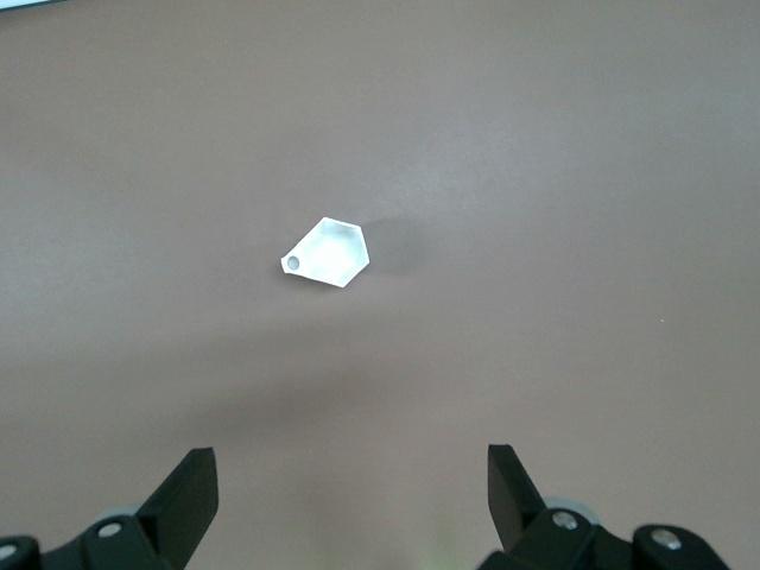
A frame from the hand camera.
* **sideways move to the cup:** Left: 0.059 m.
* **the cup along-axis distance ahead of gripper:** 0.427 m.
